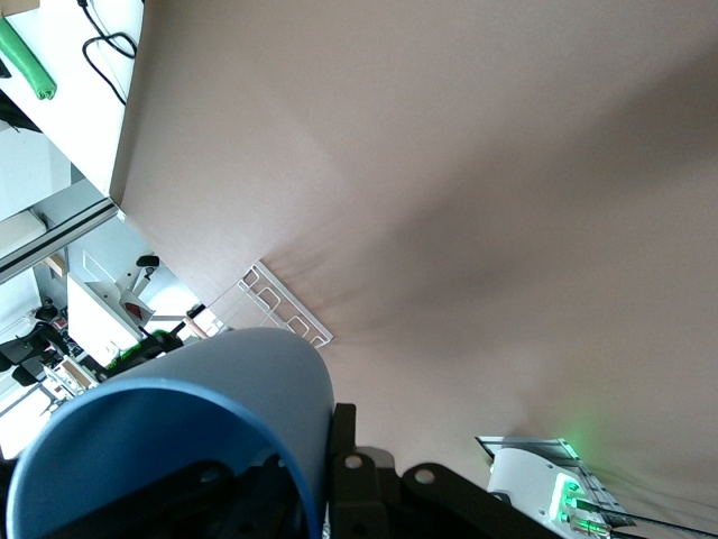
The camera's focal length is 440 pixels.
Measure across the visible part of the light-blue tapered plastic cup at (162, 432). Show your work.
Physical span ≈ 7.9 cm
Opposite edges: (40, 433), (327, 432)
Span in the image = √((327 - 40)² + (433 - 432)²) = 287 px
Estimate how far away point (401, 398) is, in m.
0.923
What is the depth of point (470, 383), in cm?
75.2
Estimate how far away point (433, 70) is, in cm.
44.6
